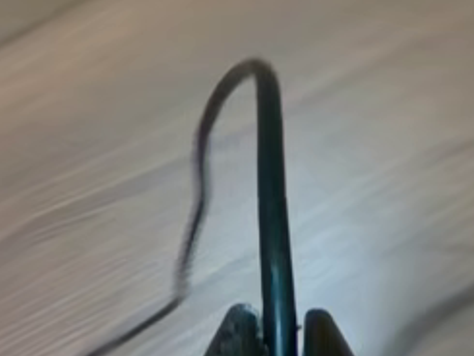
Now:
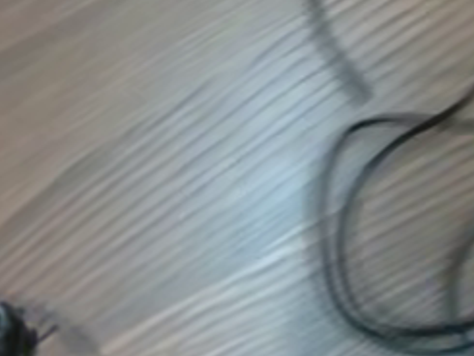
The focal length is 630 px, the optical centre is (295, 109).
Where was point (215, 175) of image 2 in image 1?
hidden
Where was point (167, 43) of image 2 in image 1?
[220, 210]
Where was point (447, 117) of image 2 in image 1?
out of view
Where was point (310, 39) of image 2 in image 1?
[354, 216]
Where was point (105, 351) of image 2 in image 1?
out of view
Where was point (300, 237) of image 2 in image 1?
out of view
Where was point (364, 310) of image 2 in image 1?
out of view
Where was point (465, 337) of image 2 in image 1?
out of view
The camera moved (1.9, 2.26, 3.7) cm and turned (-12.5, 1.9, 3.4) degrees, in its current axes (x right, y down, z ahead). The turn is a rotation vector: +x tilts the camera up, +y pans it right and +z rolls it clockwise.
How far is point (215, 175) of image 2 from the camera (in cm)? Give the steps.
In image 1: hidden, so can't triangulate
Depth ≈ 43.3 cm
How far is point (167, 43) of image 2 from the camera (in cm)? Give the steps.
In image 1: (220, 210)
Lens distortion: small
Corrected for the turn = (220, 210) rotated by (12.5, -1.9, -3.4) degrees = (202, 77)
Disparity in x = 202 - 167 = 35 px
Pixels from centre = 202 - 295 = -93 px
Depth = (focal length × move right - pixels from centre × move ahead) / disparity = (630 × 1.9 - (-93) × 3.7) / 35 = (1197 - (-344.1)) / 35 = 1541.1 / 35 = 44.0 cm
